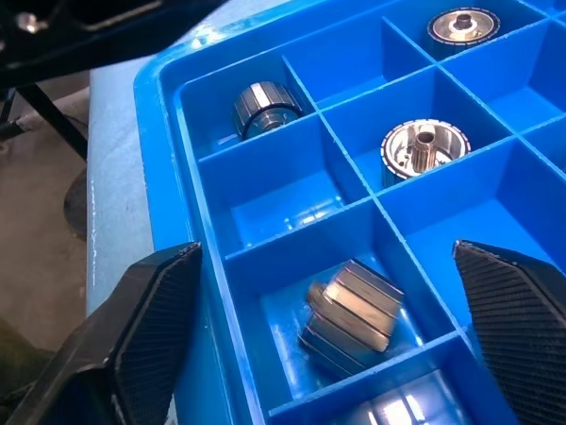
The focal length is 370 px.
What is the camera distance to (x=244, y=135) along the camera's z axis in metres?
0.174

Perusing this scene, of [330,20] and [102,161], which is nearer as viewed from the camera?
[330,20]

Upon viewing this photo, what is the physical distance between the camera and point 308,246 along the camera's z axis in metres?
0.135

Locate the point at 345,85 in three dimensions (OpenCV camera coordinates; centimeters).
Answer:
(3.5, -7.1, 20.7)

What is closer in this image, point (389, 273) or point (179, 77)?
point (389, 273)

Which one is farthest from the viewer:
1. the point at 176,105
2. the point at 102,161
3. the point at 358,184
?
the point at 102,161

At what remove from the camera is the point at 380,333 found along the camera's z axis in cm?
11.3

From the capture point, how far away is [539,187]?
0.422 ft

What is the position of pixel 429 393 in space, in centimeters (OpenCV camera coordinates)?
(4.8, 5.9, 12.0)

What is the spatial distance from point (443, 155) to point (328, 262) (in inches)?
2.52

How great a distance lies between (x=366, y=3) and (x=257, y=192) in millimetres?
106

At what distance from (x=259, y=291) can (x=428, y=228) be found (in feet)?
0.245

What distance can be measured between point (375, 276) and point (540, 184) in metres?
0.067

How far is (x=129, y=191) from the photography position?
21.7cm

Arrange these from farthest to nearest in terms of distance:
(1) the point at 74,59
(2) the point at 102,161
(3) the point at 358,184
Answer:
(2) the point at 102,161 → (3) the point at 358,184 → (1) the point at 74,59

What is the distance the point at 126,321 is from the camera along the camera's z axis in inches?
2.53

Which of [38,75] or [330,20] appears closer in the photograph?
[38,75]

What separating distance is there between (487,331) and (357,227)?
0.058m

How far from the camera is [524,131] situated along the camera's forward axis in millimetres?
131

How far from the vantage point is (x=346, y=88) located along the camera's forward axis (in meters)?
0.208

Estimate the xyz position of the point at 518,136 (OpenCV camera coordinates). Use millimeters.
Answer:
(83, -27, 129)

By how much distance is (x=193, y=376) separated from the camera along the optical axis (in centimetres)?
8.9

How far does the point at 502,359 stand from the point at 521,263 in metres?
0.021
